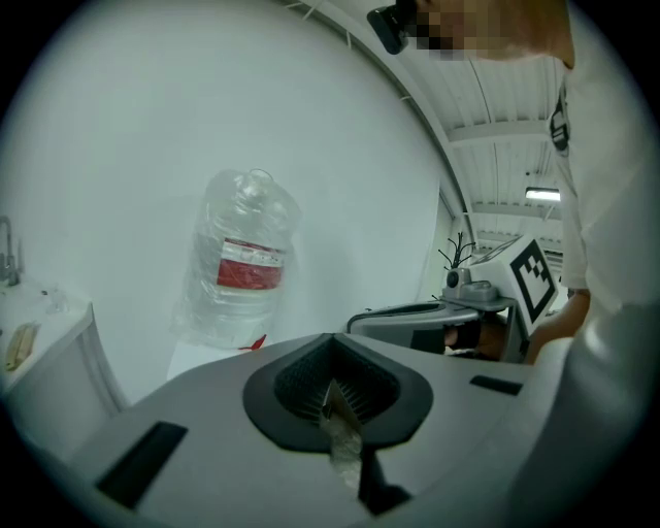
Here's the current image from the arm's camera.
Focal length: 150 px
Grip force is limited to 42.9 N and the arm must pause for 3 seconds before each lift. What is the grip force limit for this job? The grip force limit is 42.9 N.
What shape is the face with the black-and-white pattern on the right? It is square.
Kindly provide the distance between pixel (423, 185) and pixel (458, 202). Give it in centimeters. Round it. about 161 cm
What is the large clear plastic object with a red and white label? Bottle
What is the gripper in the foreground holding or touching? A thin, pointed, shiny object
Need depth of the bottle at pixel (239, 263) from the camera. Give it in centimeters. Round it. about 29 cm
